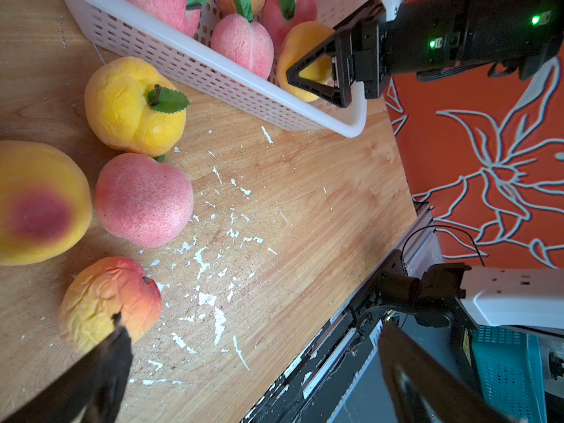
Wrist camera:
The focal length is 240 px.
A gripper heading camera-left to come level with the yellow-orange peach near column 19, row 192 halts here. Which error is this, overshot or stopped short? stopped short
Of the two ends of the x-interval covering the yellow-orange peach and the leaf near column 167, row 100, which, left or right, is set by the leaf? right
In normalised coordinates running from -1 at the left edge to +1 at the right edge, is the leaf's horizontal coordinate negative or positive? negative
